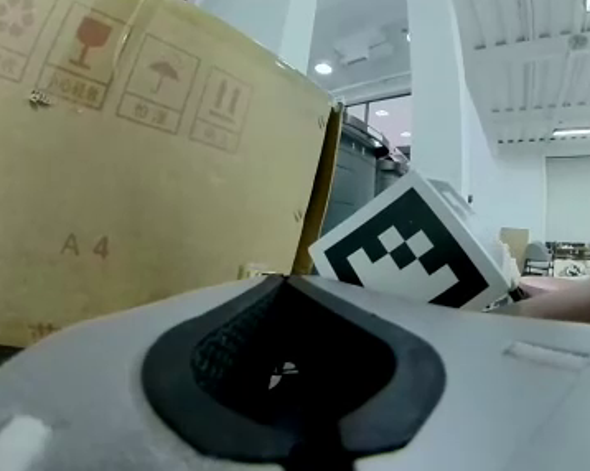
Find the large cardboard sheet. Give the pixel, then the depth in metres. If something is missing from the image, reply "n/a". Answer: x=46, y=170, 0.116 m
